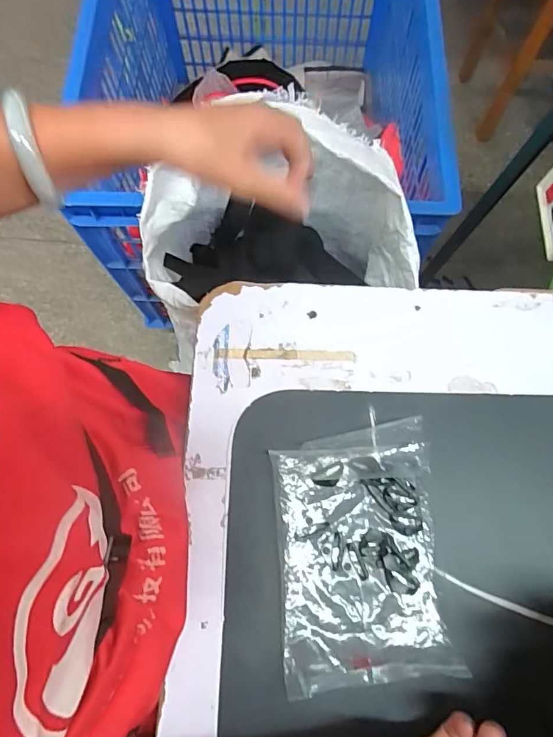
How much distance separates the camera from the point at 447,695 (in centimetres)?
34.1

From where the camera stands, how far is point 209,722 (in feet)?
1.11

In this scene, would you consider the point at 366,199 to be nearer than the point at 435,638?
No

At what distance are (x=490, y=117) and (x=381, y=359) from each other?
4.296ft

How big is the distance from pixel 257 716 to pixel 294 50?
1.45 meters

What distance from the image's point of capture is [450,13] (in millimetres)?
1653

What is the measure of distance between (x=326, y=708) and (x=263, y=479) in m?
0.18

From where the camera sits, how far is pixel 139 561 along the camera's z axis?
0.32m

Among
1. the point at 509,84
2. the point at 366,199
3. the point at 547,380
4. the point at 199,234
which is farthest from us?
the point at 509,84

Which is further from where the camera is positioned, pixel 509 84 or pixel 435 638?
pixel 509 84

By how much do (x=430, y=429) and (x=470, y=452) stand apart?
1.67 inches

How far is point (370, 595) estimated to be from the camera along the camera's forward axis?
36.3 centimetres

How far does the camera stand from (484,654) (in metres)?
0.34

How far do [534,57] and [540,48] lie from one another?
3.4 cm

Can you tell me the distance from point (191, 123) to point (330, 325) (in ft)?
0.68

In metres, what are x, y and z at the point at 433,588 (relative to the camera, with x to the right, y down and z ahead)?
(0.129, 0.179, 0.363)

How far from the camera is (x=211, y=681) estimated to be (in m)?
0.35

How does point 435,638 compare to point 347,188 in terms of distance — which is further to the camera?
point 347,188

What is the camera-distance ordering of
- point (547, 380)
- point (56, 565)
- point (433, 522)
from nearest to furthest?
point (56, 565) < point (433, 522) < point (547, 380)

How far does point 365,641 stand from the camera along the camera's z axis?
1.139 ft

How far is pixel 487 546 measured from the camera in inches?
15.10

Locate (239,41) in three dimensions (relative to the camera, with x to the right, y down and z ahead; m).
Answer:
(-0.096, -0.865, 1.219)

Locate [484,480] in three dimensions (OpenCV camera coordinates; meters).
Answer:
(0.190, 0.102, 0.402)
